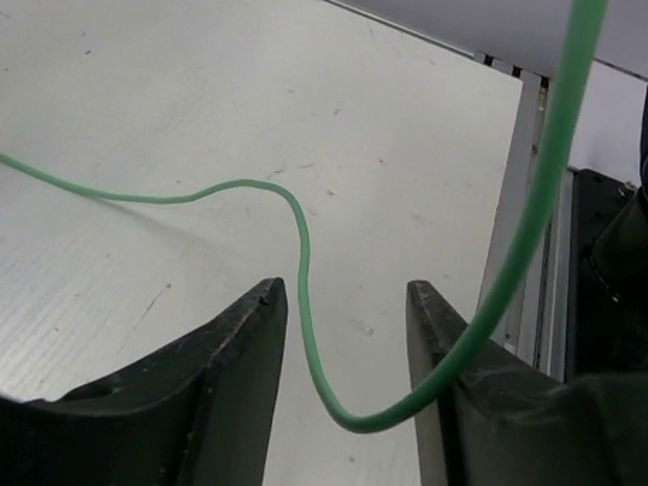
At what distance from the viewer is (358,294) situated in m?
0.303

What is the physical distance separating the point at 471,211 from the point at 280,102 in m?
0.154

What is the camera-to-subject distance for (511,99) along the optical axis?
1.520ft

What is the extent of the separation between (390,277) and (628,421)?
0.283 meters

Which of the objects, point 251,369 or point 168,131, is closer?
point 251,369

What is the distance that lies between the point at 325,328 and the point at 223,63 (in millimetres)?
228

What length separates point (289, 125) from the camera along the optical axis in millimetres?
381

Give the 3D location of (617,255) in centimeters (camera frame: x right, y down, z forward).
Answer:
(17.3, 0.8, 31.5)

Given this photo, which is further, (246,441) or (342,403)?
(342,403)

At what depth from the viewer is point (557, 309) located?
0.326m

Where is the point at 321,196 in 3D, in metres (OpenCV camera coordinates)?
(-0.001, -0.029, 0.344)

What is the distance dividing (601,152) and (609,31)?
0.152 meters

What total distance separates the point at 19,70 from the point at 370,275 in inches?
10.22

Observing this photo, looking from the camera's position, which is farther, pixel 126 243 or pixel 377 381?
pixel 126 243

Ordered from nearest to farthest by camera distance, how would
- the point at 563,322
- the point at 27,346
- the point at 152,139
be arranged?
the point at 27,346 → the point at 563,322 → the point at 152,139

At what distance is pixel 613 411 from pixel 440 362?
2.21 inches

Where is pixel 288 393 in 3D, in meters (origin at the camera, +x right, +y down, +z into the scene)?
(-0.016, 0.069, 0.260)

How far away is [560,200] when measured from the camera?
0.393 metres

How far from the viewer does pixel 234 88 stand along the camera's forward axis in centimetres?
39.5

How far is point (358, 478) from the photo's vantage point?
241 mm

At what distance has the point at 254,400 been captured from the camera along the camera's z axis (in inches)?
4.40

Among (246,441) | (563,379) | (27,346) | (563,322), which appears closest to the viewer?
(246,441)

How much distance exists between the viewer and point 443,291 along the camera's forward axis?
1.037 ft
